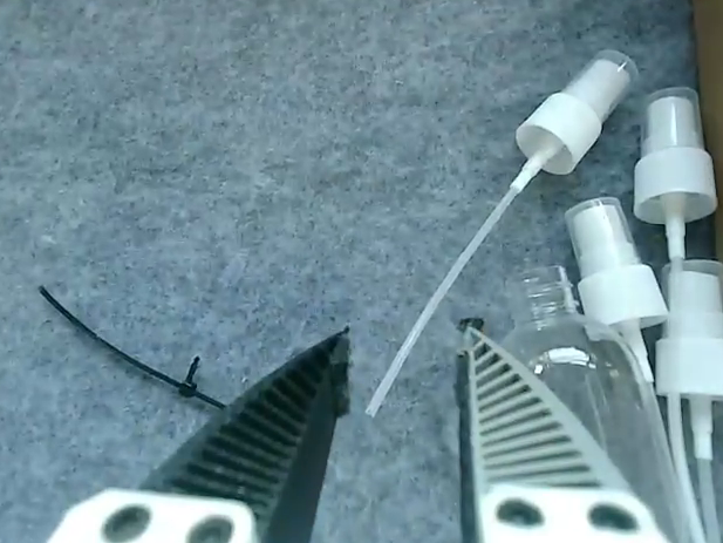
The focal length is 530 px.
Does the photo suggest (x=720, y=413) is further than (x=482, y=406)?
Yes

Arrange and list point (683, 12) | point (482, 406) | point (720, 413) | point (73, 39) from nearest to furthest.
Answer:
point (482, 406) → point (720, 413) → point (683, 12) → point (73, 39)

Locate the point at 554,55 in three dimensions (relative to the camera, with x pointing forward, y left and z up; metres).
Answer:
(0.199, -0.073, 0.081)

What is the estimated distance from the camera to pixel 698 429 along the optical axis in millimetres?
153

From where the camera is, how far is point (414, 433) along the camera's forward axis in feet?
0.575

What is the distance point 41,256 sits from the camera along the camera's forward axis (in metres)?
0.215

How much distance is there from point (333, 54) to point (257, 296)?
10.3cm

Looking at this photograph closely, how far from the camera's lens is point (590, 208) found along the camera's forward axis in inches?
6.72

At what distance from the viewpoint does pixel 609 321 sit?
157mm

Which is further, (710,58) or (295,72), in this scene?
(295,72)

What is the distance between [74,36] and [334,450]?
21.4 centimetres

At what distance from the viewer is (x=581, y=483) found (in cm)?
8.2

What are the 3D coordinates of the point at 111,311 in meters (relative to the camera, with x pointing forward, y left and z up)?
(0.204, 0.096, -0.015)

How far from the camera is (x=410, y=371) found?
180 millimetres

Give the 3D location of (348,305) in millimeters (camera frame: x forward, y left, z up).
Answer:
(189, 5, -12)

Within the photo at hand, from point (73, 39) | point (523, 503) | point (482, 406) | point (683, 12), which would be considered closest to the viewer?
point (523, 503)

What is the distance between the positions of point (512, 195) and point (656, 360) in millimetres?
68

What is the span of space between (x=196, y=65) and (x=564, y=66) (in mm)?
148

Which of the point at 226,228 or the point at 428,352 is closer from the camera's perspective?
the point at 428,352

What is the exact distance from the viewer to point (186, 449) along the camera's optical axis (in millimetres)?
93

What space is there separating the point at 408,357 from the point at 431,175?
67mm

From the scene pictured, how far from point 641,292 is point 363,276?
3.50 inches

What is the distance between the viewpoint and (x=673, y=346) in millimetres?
156
